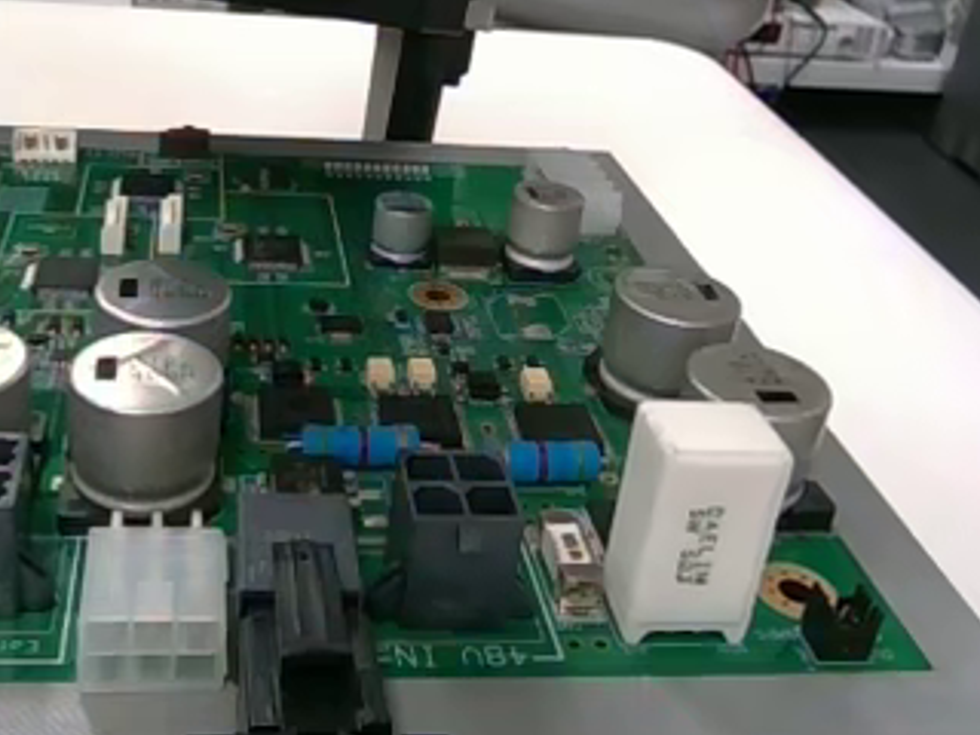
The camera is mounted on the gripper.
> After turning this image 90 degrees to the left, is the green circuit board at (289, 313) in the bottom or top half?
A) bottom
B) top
A
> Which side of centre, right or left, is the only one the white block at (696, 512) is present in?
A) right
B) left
A
